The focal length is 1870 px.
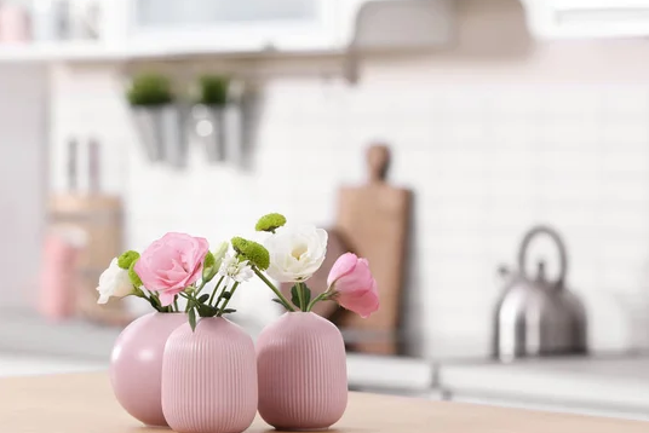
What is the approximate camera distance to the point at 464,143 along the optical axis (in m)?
5.26

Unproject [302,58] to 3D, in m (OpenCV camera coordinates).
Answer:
(-0.07, -0.47, 5.59)

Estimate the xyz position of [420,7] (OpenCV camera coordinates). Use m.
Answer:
(0.26, -0.57, 5.14)

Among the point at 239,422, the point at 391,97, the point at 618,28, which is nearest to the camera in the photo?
the point at 239,422

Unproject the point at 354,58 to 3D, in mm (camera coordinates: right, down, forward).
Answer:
(87, -464, 5489)

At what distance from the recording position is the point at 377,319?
5305mm

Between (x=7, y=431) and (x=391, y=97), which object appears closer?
(x=7, y=431)

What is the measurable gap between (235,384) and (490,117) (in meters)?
3.00

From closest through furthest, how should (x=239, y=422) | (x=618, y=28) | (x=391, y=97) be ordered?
(x=239, y=422), (x=618, y=28), (x=391, y=97)

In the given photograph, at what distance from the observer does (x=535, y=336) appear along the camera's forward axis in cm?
467

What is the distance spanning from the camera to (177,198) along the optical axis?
19.4 feet

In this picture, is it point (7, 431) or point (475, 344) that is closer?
point (7, 431)

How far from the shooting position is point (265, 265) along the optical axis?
230 cm

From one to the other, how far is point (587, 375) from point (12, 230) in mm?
2524

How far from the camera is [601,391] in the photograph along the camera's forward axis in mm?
4119

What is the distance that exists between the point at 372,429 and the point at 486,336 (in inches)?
110

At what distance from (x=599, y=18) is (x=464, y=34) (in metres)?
0.86

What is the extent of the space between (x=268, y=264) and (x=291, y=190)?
333 cm

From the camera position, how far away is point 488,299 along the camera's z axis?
17.1 feet

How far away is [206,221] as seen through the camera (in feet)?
19.2

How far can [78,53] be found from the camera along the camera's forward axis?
5612 millimetres

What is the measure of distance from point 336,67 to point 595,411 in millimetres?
1717
